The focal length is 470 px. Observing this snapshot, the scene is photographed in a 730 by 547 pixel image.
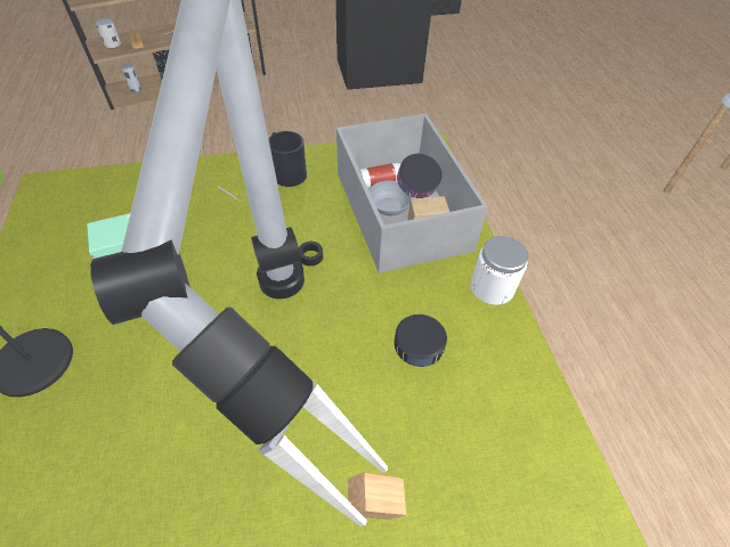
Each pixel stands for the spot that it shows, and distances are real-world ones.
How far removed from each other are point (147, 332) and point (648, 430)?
1.431 m

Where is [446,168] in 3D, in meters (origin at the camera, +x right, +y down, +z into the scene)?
(0.165, -0.214, 0.960)

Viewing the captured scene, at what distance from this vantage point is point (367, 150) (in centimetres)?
103.9

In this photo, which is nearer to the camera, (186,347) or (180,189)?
(186,347)

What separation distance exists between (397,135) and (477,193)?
26.3cm

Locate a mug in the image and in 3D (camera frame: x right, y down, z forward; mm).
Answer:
(290, 161), at (-156, -234, 988)

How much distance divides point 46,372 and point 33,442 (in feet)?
0.347

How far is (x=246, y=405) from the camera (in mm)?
422

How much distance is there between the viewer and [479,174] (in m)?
2.154

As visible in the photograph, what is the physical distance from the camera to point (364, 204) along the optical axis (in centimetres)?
88.6

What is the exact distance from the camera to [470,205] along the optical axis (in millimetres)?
892

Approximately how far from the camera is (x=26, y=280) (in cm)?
86.7

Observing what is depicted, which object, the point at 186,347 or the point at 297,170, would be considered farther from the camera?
the point at 297,170

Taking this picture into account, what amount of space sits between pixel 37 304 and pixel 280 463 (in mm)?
645

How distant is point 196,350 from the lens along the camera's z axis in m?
0.415

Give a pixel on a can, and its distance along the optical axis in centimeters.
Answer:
[419, 176], 91.8 centimeters

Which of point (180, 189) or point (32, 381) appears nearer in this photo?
point (180, 189)

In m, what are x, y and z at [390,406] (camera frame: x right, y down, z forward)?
(0.040, 0.206, 0.734)

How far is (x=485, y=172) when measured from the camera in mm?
2164
